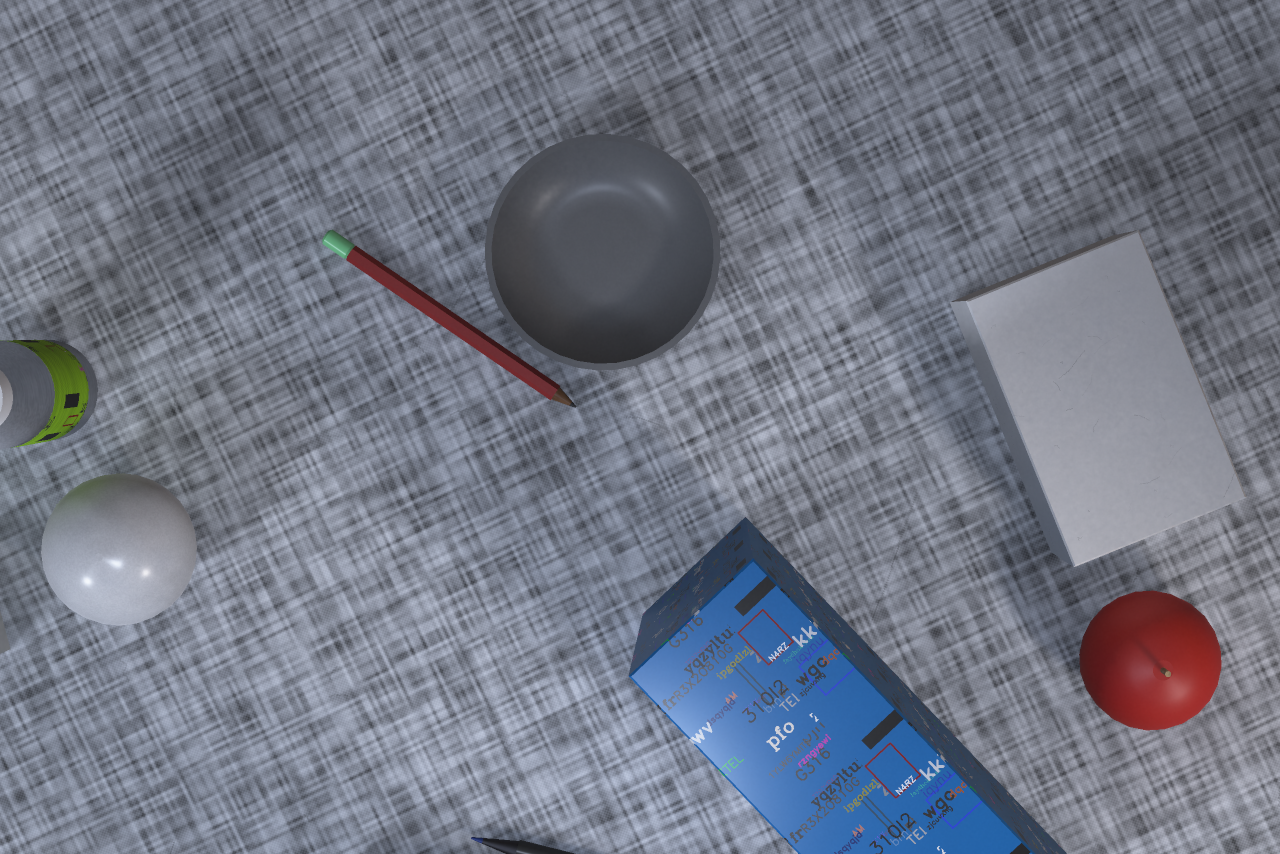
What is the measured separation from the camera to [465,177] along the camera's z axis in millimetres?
990

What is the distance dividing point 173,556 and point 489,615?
0.14 metres

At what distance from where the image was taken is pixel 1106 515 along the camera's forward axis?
0.93 m

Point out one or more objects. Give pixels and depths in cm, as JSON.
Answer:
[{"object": "pencil", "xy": [445, 317], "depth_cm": 98.5}, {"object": "bowl", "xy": [602, 252], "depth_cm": 98.5}]

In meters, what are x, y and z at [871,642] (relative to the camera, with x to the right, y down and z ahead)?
(0.105, 0.097, 0.994)

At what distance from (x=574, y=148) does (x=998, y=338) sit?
204mm

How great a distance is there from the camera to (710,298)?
38.07 inches

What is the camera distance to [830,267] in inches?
38.83

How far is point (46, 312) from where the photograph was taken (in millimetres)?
999

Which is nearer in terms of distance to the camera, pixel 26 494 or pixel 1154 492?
pixel 1154 492

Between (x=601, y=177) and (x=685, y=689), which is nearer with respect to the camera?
(x=685, y=689)

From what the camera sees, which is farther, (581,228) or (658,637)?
(581,228)

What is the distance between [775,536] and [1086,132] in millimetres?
227

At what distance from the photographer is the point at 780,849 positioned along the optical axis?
3.279 feet

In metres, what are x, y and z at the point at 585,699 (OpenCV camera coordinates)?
(-0.025, 0.124, 0.999)

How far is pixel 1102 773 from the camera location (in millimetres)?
993

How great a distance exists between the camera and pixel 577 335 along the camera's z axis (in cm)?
98.2

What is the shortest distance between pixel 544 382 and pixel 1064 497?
235 millimetres
